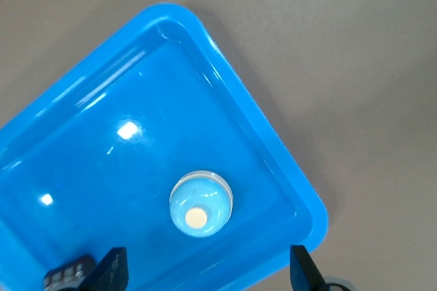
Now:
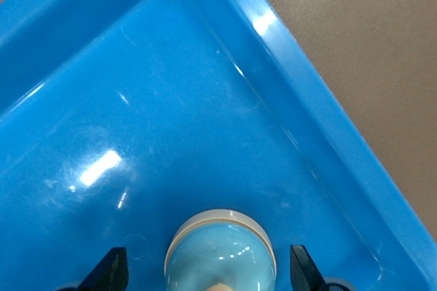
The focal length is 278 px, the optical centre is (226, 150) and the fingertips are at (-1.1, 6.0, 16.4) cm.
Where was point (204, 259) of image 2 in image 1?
[190, 195]
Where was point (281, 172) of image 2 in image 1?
[240, 150]
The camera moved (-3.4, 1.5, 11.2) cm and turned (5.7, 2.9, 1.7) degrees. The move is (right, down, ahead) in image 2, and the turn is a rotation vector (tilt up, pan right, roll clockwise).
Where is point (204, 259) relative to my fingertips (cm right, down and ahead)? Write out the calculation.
In image 1: (190, 195)
Lens distortion: small
Corrected for the turn = (190, 195) rotated by (-5.7, -2.9, -1.7) degrees = (176, 226)
Parallax in y = 226 - 259 = -33 px
Pixels from centre = 226 - 150 = 76 px
Depth = (focal length * move down - pixels from centre * move ahead) / parallax = (278 * 1.5 - 76 * 11.2) / (-33) = (417 - 851.2) / (-33) = -434.2 / (-33) = 13.2 cm
Right of the camera = (x - centre x) * depth / focal length = (204 - 226) * 13.2 / 278 = -1.0 cm
Down from the camera = (y - centre y) * depth / focal length = (259 - 150) * 13.2 / 278 = 5.2 cm
From the fingertips = (right, down, depth) - fingertips = (-1.0, 5.2, 13.2) - (-1.1, 6.0, 16.4) = (0.1, -0.8, -3.2) cm
Between the fingers? maybe
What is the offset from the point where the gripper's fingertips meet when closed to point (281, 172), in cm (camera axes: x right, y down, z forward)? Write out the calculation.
In image 1: (240, 150)
Lens distortion: small
Corrected for the turn = (240, 150) rotated by (-5.7, -2.9, -1.7) degrees = (226, 178)
Parallax in x = 226 - 281 = -55 px
Pixels from centre = 226 - 226 = 0 px
Depth = (focal length * move right - pixels from centre * move ahead) / parallax = (278 * (-3.4) - 0 * 11.2) / (-55) = (-945.2 - 0) / (-55) = -945.2 / (-55) = 17.2 cm
Right of the camera = (x - centre x) * depth / focal length = (281 - 226) * 17.2 / 278 = 3.4 cm
Down from the camera = (y - centre y) * depth / focal length = (172 - 150) * 17.2 / 278 = 1.4 cm
From the fingertips = (right, down, depth) - fingertips = (3.4, 1.4, 17.2) - (-1.1, 6.0, 16.4) = (4.5, -4.6, 0.8) cm
Between the fingers? no
